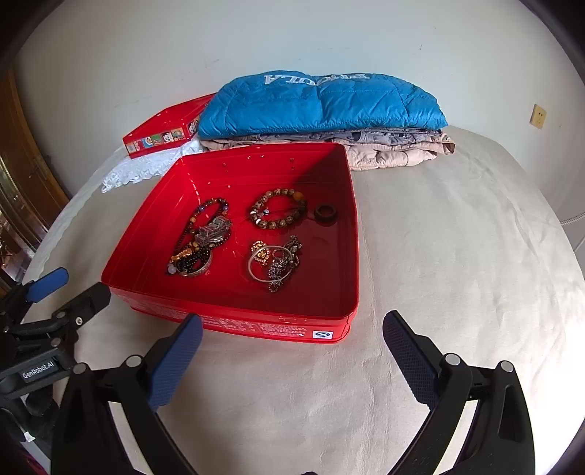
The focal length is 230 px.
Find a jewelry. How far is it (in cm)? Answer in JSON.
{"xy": [256, 215], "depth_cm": 27.7}
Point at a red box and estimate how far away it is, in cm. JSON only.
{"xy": [313, 307], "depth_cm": 20.7}
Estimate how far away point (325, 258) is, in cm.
24.0
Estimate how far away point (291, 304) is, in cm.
21.2
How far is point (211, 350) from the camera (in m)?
0.189
